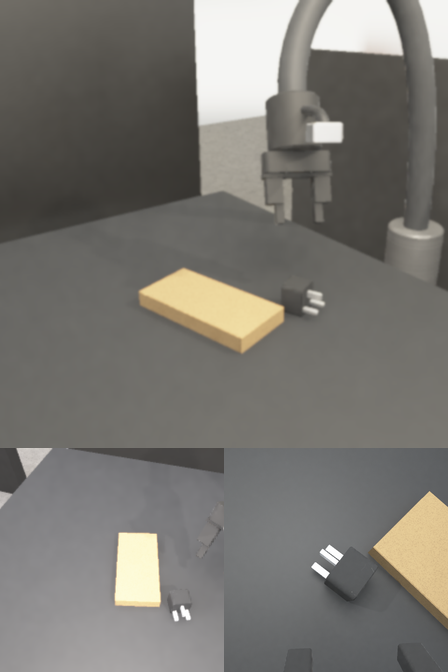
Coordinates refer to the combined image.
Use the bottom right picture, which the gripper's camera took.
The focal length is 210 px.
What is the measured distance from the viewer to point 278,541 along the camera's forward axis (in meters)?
0.217

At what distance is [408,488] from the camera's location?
0.246 meters

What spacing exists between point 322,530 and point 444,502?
14.1 cm

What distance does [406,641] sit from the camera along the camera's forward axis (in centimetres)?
20.9

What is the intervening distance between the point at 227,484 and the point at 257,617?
14.4cm

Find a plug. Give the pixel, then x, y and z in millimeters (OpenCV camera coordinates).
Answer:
[346,571], at (8, 10, 176)

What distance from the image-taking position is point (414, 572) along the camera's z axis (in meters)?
0.202

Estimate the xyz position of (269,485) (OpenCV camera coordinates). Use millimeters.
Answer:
(-72, -82, 230)

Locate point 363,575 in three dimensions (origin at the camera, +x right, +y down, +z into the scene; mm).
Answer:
(22, 13, 176)

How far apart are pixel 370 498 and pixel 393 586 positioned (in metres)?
0.099

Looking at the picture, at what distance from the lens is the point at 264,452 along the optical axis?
0.238 meters

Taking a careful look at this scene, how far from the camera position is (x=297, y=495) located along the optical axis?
23.0cm

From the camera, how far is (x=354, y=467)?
245 millimetres

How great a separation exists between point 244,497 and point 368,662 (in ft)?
0.681

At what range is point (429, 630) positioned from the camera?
214mm
